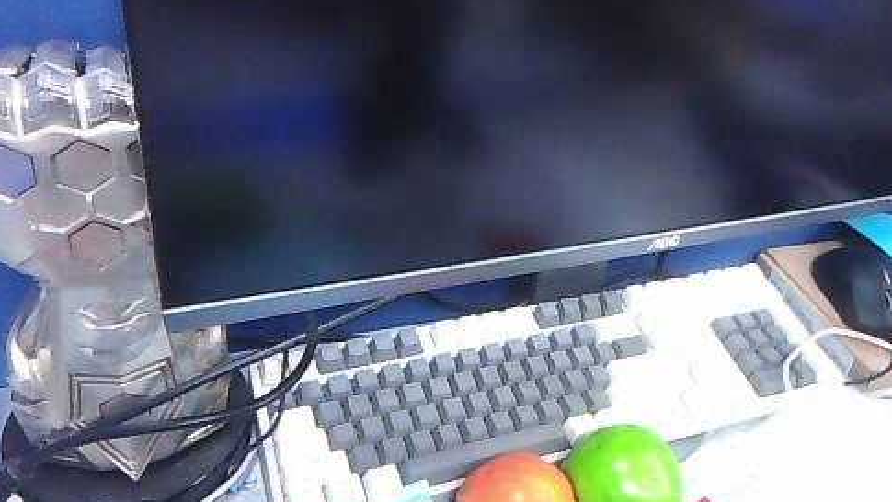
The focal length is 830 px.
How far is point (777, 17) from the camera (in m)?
0.483
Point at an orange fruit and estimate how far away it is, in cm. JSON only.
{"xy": [521, 497], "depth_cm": 49.3}
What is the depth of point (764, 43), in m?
0.490
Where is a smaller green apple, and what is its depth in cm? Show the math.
Position in the image: (624, 473)
Edges: (578, 501), (679, 475)
Size in the image = sqrt((679 - 578)^2 + (501 - 475)^2) = 104 px
Physical size ≈ 6.6 cm
Depth = focal length * physical size / size in the image = 830 * 6.6 / 104 = 52.7 cm
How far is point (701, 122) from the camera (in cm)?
50.6
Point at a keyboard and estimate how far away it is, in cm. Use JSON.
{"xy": [400, 409], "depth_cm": 57.0}
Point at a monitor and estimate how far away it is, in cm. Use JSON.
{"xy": [473, 19], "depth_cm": 39.9}
